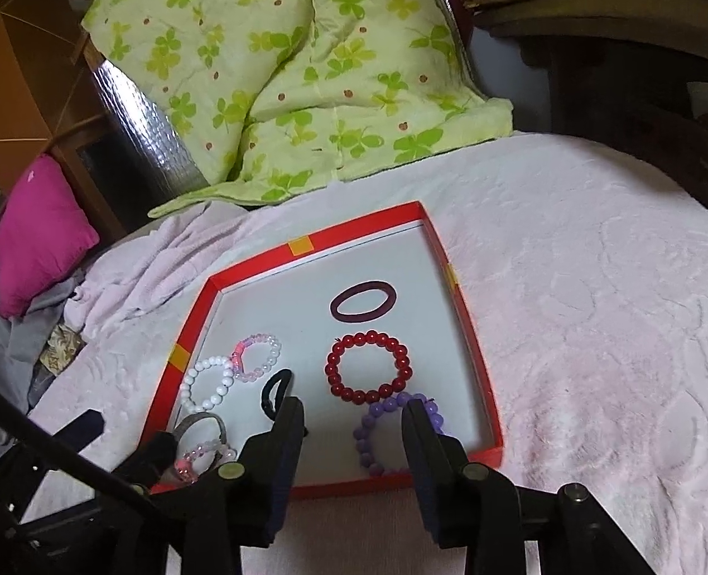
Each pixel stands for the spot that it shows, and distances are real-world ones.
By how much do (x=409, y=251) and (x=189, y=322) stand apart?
0.242 meters

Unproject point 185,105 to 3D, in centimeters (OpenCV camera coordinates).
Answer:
(-44.0, -49.3, 73.8)

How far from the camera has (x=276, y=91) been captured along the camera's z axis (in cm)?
70.0

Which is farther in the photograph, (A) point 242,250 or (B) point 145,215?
(B) point 145,215

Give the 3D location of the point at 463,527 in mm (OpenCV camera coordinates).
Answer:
(26, 55, 62)

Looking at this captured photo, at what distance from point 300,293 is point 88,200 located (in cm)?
83.2

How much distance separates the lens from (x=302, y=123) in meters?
0.703

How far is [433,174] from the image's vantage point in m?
0.478

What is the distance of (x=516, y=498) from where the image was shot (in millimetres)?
61

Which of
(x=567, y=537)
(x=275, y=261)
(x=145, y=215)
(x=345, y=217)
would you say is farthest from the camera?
(x=145, y=215)

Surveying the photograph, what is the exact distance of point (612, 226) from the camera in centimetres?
26.7

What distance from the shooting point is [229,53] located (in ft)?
2.102

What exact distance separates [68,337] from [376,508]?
74.2cm

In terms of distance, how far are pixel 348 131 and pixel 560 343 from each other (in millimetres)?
611

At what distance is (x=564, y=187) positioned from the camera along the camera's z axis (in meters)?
0.342

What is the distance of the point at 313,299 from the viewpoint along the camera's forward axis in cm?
32.2

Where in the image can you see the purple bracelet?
(371, 426)

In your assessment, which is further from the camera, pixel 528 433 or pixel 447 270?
pixel 447 270
